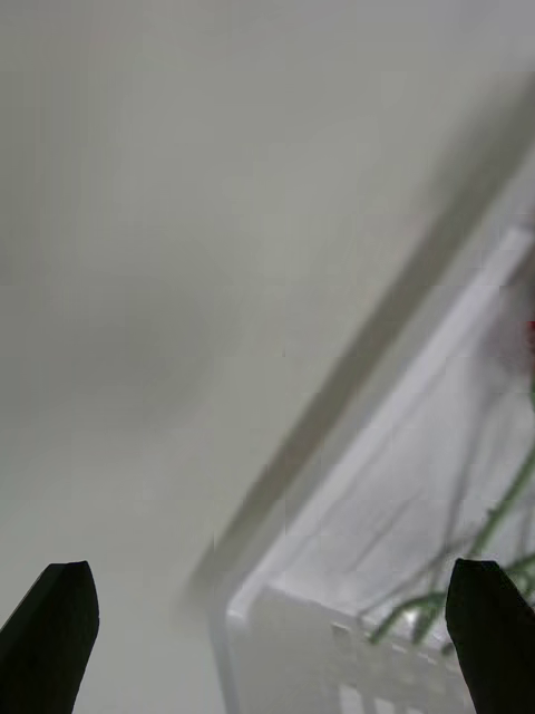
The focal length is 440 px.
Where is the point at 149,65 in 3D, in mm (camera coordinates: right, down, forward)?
(-46, -121, 179)

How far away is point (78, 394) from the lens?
23.5 centimetres

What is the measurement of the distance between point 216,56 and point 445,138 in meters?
0.11

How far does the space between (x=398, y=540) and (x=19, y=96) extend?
31.3 cm

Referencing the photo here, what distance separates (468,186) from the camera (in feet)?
0.67

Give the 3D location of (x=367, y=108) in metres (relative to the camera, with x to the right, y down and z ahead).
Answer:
(0.046, -0.109, 0.190)

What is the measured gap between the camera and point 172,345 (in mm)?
227

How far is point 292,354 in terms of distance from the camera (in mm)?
233

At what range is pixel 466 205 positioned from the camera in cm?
20.8

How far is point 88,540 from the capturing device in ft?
0.90

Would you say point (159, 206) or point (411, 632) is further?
point (411, 632)

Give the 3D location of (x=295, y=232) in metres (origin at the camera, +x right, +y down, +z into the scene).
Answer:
(0.016, -0.060, 0.209)

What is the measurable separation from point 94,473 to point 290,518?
122 millimetres

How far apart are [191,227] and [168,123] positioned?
0.145ft

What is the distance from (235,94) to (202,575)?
0.920 ft

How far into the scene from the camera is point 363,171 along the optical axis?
0.20 metres

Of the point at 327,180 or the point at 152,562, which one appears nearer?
the point at 327,180

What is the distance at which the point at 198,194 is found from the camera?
0.20 meters

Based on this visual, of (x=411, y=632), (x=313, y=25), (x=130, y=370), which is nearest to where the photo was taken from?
(x=313, y=25)

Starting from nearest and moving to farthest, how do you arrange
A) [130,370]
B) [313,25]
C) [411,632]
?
[313,25]
[130,370]
[411,632]

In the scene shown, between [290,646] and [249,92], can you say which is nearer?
[249,92]

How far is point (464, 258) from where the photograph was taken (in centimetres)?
21.7
